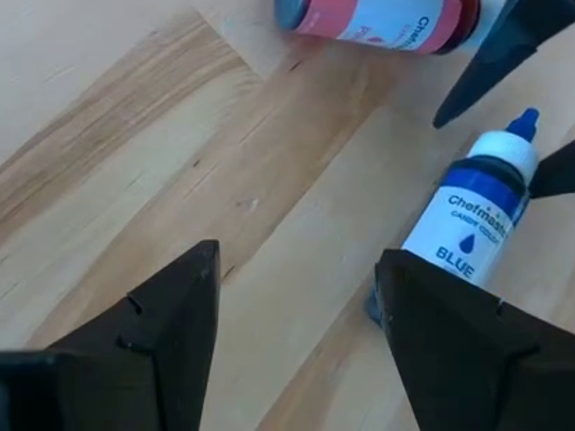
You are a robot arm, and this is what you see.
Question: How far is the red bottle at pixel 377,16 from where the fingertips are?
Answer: I estimate 0.108m.

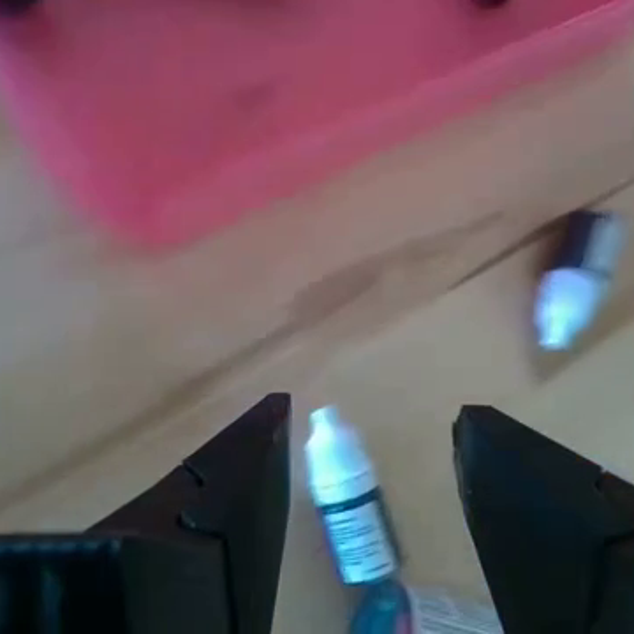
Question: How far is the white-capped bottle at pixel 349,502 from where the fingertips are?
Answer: I estimate 0.055m.

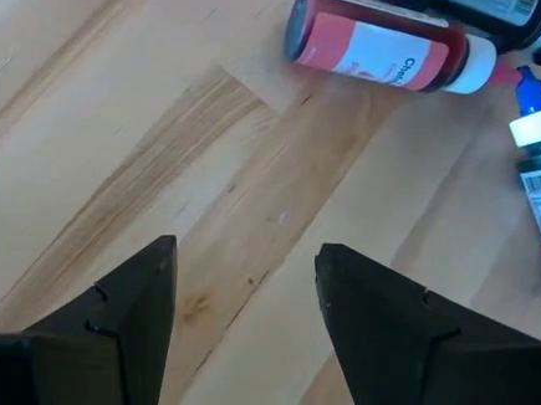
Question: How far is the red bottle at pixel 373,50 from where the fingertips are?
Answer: I estimate 0.122m.

